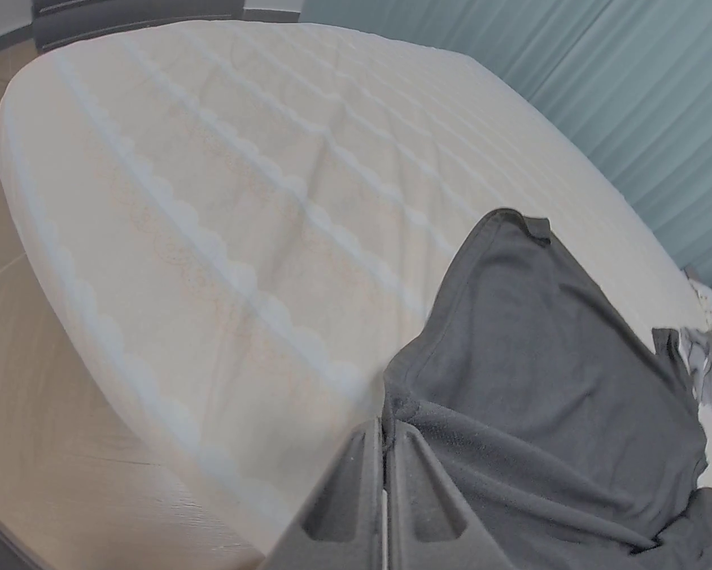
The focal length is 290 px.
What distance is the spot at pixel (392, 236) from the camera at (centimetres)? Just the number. 22
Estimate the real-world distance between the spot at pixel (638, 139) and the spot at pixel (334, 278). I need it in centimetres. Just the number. 170
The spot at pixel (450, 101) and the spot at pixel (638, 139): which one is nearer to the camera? spot at pixel (450, 101)
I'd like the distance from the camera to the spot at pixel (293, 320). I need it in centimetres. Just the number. 16
